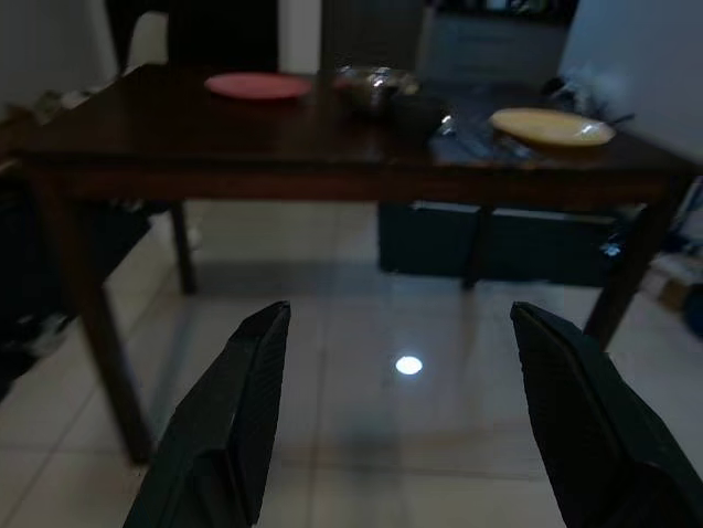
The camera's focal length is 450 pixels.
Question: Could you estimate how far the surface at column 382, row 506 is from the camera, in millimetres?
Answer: 873 mm

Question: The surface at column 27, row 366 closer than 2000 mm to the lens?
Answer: yes

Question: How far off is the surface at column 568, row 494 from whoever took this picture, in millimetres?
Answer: 76 mm

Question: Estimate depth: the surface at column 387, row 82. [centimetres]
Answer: 75.6 cm

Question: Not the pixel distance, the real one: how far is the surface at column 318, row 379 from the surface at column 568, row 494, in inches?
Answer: 43.1 in

